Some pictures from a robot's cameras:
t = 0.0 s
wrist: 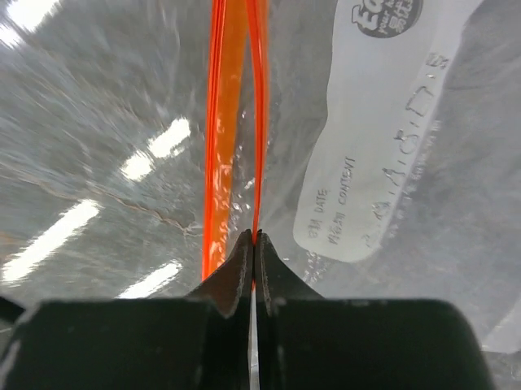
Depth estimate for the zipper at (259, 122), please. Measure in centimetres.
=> 14.2 cm
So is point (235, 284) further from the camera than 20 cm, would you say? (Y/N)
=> N
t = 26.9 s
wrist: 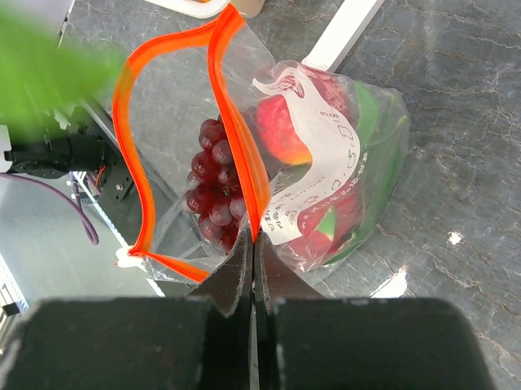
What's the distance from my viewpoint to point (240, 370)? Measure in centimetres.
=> 6.3 cm
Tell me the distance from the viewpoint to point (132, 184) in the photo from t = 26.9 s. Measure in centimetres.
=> 51.0 cm
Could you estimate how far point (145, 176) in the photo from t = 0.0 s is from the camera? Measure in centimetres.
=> 15.5 cm
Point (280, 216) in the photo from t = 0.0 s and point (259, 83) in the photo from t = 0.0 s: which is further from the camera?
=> Point (280, 216) in the photo from t = 0.0 s
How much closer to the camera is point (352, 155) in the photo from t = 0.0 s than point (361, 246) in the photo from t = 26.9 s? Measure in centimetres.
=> 18.8 cm
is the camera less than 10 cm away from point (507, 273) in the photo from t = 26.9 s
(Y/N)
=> N
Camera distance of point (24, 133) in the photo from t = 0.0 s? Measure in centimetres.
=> 13.8 cm
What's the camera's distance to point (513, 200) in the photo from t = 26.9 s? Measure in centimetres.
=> 28.0 cm
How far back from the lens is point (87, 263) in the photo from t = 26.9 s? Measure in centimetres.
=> 59.1 cm
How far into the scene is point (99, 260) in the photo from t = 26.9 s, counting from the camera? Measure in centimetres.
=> 57.1 cm
